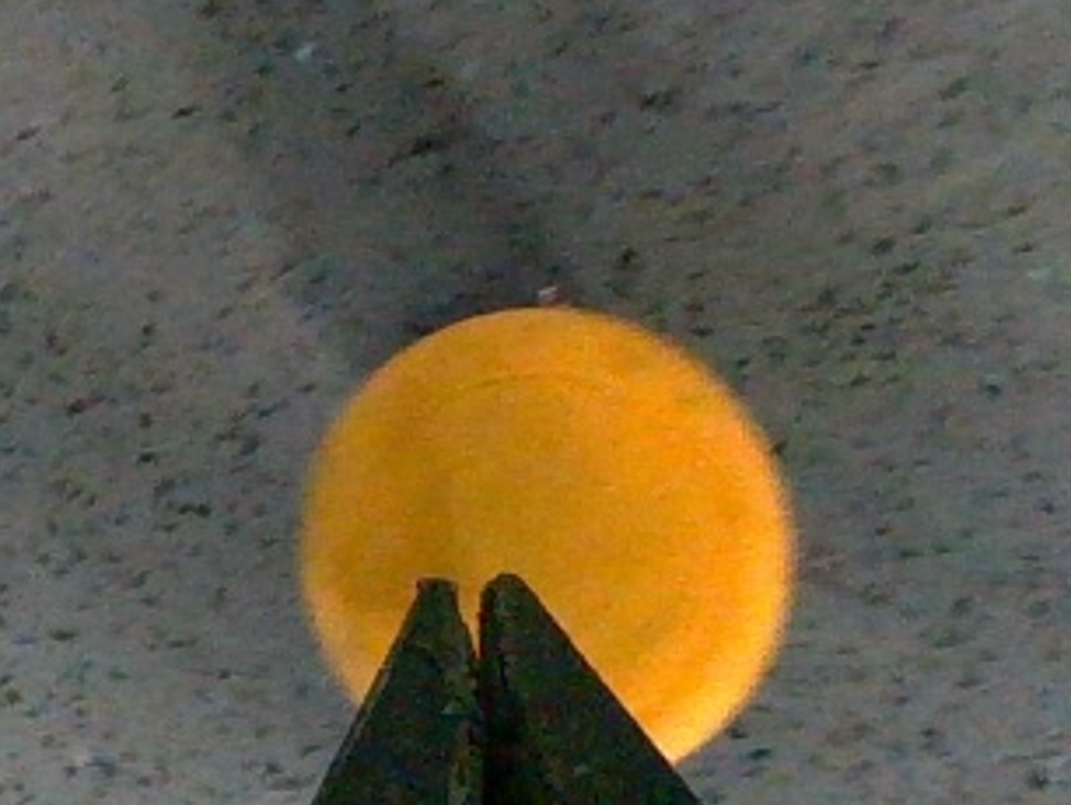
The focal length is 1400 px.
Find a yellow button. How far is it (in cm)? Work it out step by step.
Pixel: (551, 446)
Edges: (311, 473), (792, 569)
Apparent span = √((792 − 311)² + (569 − 473)²) = 490 px
True span ≈ 3.9 cm
Distance = focal length × true span ÷ apparent span = 1400 × 3.9 ÷ 490 = 11.1 cm
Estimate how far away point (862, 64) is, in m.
0.18
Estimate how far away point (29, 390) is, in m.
0.19
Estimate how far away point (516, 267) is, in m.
0.18
